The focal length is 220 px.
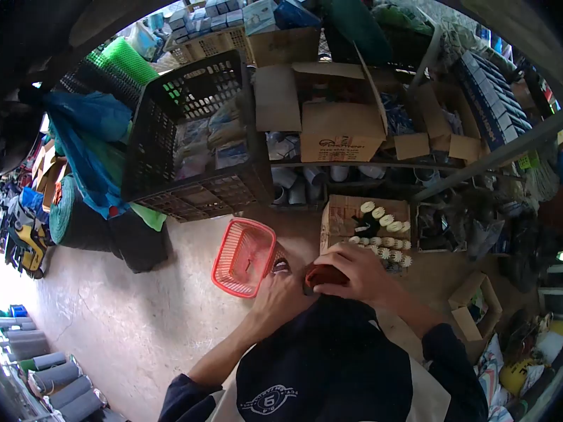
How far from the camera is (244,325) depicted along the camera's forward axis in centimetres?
32.4

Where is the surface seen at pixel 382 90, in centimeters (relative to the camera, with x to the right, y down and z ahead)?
(38.7, -46.1, 66.5)

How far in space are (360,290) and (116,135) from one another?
0.616 metres

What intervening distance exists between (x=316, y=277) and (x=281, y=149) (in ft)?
1.795

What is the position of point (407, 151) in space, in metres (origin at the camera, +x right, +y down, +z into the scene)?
(0.395, -0.187, 0.577)

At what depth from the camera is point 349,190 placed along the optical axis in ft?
3.697

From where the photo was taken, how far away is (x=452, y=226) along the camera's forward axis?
1096 mm

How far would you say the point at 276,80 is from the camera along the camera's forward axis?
1.879ft

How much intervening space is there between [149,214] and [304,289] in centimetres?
45.4

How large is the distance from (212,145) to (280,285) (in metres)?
0.516

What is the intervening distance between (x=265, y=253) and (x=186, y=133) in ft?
3.220

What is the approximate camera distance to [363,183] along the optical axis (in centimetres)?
111.1

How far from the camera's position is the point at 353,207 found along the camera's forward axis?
43.76 inches

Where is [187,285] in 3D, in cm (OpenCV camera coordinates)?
(-70.6, 56.5, 145.4)

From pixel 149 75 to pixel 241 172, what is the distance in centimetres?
135.7

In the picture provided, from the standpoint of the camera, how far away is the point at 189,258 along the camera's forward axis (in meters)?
1.480

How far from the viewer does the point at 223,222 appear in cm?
148.3

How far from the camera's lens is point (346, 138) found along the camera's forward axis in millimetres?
524
